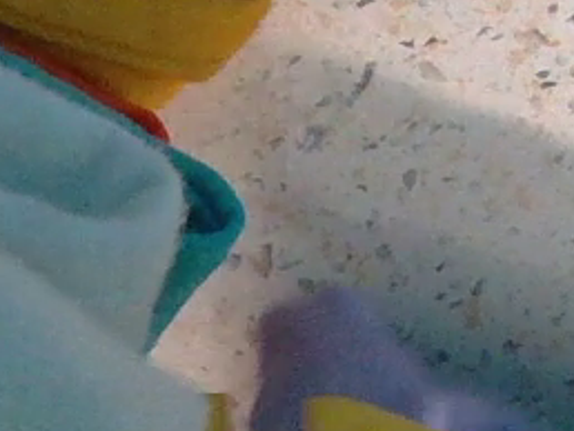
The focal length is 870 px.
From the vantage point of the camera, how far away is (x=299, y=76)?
0.466 ft

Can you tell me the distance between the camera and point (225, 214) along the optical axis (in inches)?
3.69

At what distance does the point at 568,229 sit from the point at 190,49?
8.2 cm

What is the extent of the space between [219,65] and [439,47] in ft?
0.14

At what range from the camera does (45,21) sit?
10.7 centimetres

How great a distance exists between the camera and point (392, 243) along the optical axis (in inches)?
6.10

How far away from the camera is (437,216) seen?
6.09 inches

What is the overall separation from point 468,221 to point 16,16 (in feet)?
0.28

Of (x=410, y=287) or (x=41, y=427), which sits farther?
(x=410, y=287)

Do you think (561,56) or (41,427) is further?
(561,56)

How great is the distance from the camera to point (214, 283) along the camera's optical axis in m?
0.15

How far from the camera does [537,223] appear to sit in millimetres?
159

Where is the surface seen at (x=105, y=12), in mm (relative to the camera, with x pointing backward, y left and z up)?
(-109, 23, 26)

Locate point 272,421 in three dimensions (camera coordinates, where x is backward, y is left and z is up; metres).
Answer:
(-0.158, 0.003, -0.036)

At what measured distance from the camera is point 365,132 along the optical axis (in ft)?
0.48

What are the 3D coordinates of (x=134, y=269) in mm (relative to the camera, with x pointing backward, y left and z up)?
(-68, 12, -4)

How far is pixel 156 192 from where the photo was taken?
0.07 metres

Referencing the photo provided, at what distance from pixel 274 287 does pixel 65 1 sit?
0.07 m

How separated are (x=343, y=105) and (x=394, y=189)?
0.02m

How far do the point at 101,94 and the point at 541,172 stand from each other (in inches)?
3.21
